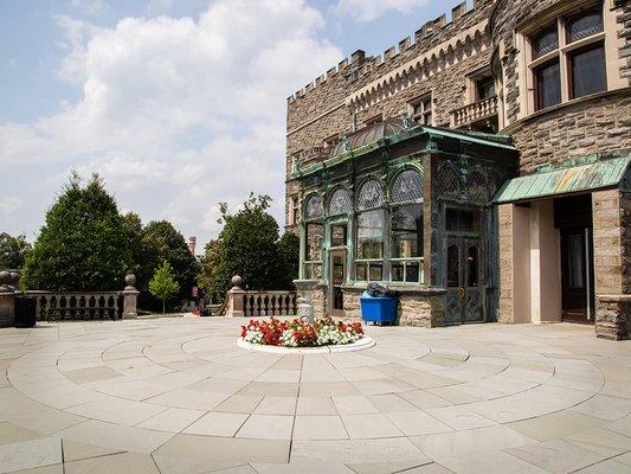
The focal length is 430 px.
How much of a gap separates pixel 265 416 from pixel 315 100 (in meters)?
29.6

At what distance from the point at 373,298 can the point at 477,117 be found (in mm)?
9808

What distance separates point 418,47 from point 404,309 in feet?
52.1

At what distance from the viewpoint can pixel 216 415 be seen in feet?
15.1

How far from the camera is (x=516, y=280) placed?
1307 cm

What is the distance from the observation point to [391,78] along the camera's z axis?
24.3 m

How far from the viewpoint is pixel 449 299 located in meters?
12.7

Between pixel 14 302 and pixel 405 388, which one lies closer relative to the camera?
pixel 405 388

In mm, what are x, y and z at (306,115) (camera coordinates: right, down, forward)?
(-728, -9310, 32619)

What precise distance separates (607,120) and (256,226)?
18.5 metres

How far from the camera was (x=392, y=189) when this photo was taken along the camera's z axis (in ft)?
45.9

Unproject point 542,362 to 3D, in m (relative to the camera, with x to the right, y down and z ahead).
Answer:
(3.95, 2.17, 7.44)

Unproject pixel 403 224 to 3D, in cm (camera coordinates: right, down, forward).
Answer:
(285, -40, 1388)

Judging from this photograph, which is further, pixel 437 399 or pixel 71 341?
pixel 71 341

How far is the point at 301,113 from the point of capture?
109ft

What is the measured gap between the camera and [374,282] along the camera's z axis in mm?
13392

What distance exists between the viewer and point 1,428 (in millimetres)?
4246

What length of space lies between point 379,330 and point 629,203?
23.0 ft

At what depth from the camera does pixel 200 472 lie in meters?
3.31

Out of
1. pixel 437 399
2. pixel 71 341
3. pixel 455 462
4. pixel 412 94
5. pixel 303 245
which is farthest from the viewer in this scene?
pixel 412 94

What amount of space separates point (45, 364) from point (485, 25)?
20.4m

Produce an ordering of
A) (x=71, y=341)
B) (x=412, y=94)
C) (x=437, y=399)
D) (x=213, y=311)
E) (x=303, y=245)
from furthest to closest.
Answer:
(x=213, y=311) → (x=412, y=94) → (x=303, y=245) → (x=71, y=341) → (x=437, y=399)

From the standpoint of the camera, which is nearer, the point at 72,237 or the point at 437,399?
the point at 437,399
